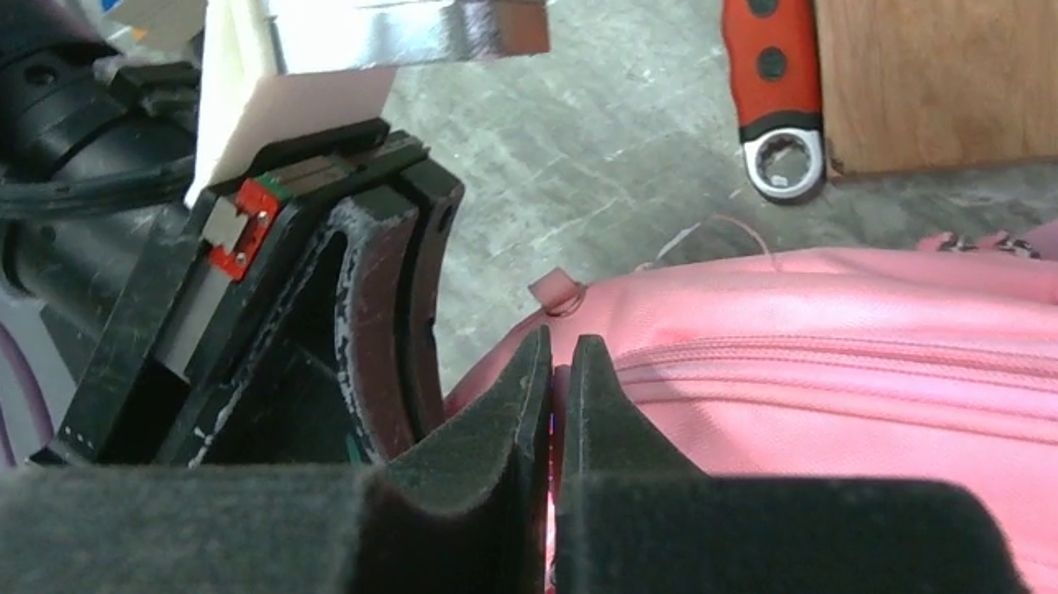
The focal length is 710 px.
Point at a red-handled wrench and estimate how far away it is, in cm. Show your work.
Position in the image: (770, 31)
Opposite edges: (723, 39), (815, 31)
Apparent size = √((815 − 723)² + (39 − 31)²) = 92 px
Real size ≈ 3.7 cm
Distance from the camera = focal length × real size / apparent size = 710 × 3.7 / 92 = 28.6 cm
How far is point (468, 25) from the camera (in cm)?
11.6
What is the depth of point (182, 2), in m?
0.38
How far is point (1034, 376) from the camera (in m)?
0.14
